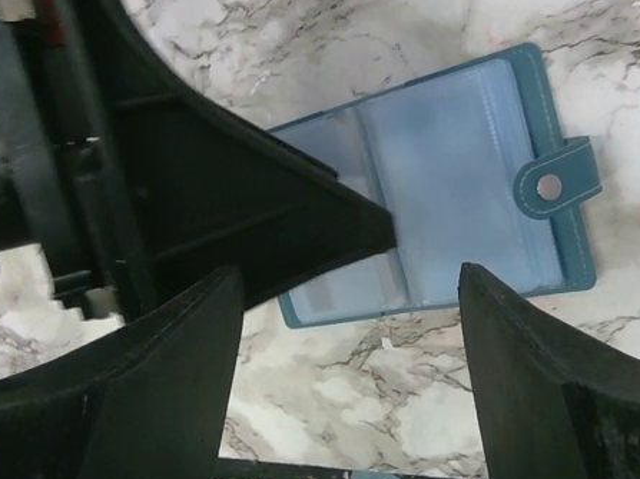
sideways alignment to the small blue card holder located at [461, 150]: 4.5 cm to the right
